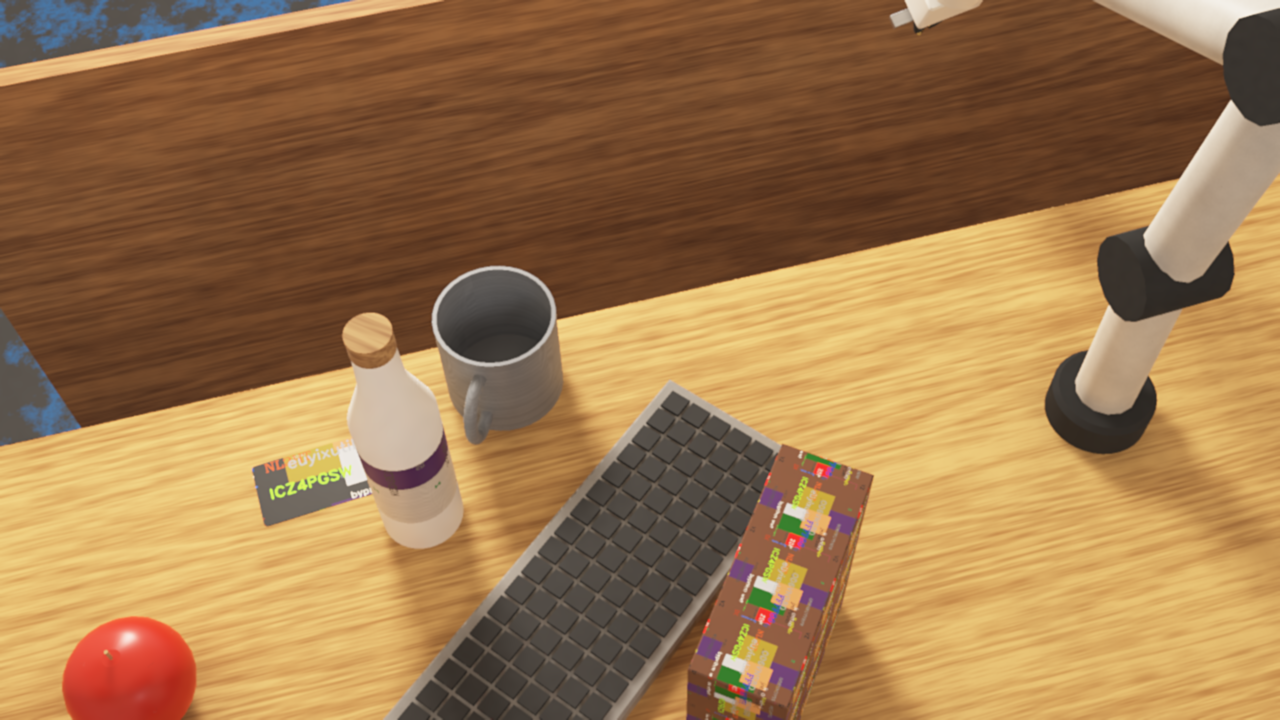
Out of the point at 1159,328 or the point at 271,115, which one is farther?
the point at 271,115

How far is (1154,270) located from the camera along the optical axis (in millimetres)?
888

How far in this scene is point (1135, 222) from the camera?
1.18 meters

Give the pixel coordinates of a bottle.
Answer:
[400,439]

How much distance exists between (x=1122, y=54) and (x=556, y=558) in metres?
0.85

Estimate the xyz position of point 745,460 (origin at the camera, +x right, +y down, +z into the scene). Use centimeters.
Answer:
(7.8, 7.5, 103.4)

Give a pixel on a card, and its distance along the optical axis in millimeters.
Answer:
[310,481], 1048 millimeters

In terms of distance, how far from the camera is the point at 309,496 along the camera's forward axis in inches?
40.99

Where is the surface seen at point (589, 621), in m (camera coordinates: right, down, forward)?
(-0.035, 0.182, 0.967)

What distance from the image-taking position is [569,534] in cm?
100.2

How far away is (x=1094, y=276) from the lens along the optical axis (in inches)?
45.08

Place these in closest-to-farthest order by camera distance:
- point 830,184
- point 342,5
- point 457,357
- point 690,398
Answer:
point 457,357 → point 690,398 → point 342,5 → point 830,184

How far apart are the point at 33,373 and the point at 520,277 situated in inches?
51.38

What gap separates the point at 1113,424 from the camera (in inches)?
40.34

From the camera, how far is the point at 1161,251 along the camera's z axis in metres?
0.88

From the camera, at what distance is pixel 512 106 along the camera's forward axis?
1.27m

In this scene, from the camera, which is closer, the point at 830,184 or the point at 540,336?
the point at 540,336

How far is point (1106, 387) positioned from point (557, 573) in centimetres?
41.7

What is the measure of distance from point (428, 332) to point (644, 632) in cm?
63.6
